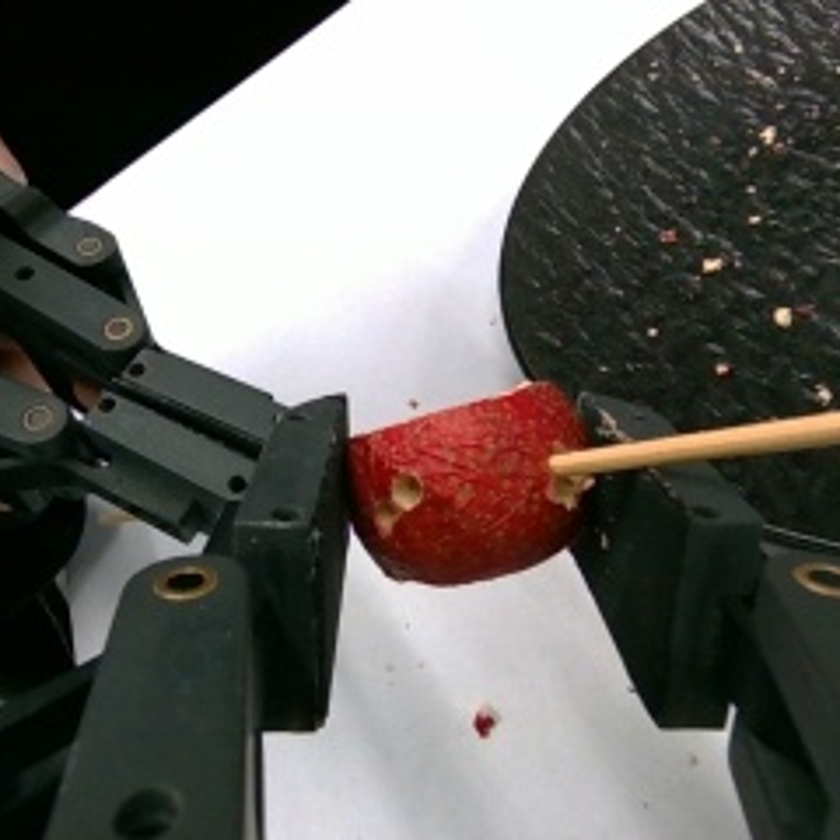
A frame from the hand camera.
nearest pick (the black plate seen at (x=757, y=148), the red cored fruit seen at (x=463, y=505))	The red cored fruit
spatial distance the red cored fruit seen at (x=463, y=505) to the black plate seen at (x=757, y=148)	17 centimeters
